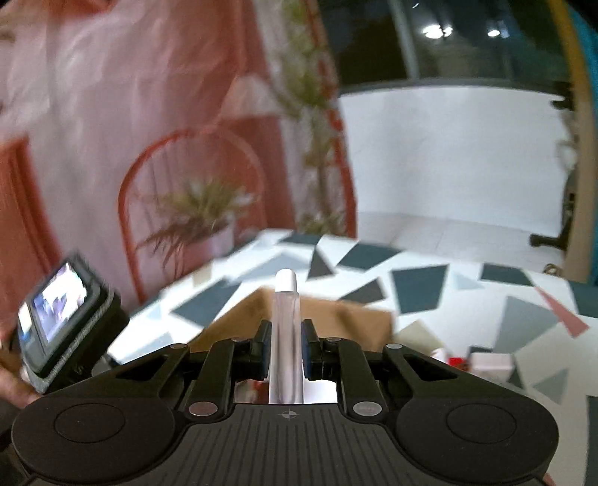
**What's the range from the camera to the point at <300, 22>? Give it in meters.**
Estimated at 0.727 meters.

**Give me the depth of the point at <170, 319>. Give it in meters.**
That's 0.461 meters.

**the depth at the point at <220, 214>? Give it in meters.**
It's roughly 0.656 meters from the lens.

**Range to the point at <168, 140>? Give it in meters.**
Close to 0.512 meters.

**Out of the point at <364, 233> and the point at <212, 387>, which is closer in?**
Pretty sure it's the point at <212, 387>.

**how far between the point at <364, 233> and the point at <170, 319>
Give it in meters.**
About 1.702 meters apart.

